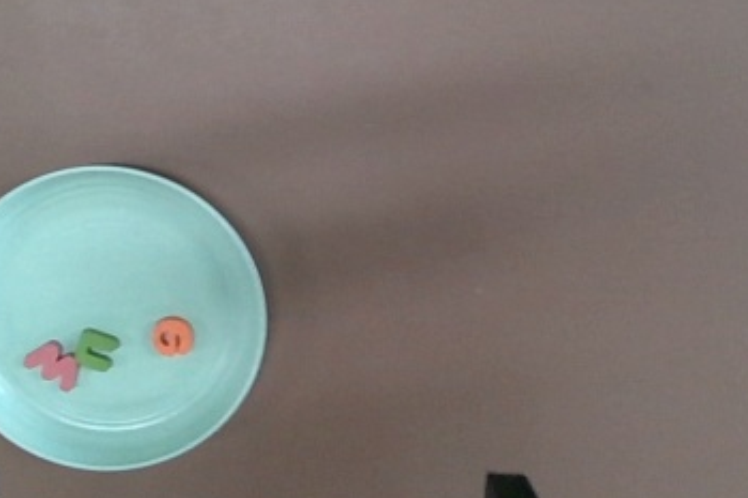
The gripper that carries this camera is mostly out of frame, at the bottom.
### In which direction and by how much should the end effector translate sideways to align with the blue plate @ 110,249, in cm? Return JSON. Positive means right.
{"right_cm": -10.8}

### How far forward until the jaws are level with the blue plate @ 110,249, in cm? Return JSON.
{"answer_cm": 36.4}

